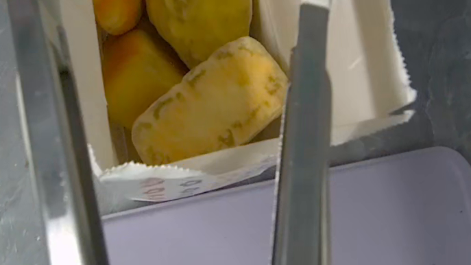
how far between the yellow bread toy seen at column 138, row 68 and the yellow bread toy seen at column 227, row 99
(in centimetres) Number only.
7.7
